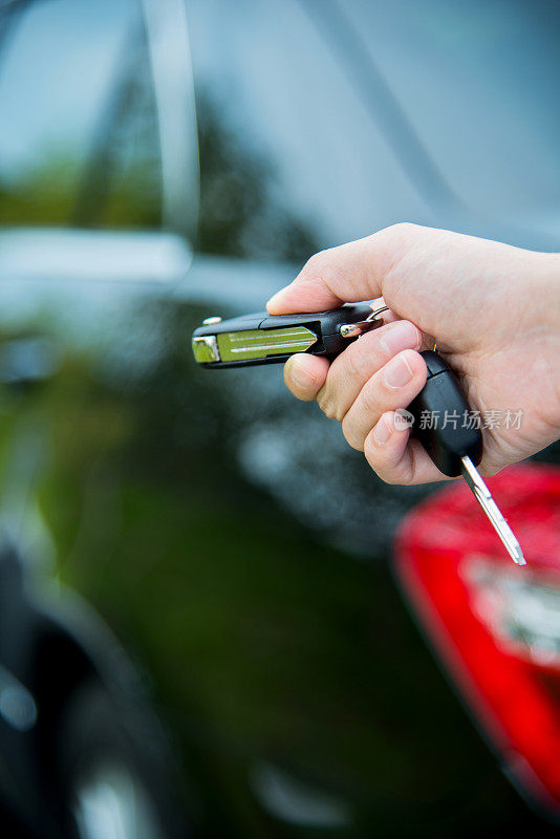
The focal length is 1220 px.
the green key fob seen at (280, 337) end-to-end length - 0.07 meters
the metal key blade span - 0.04 meters
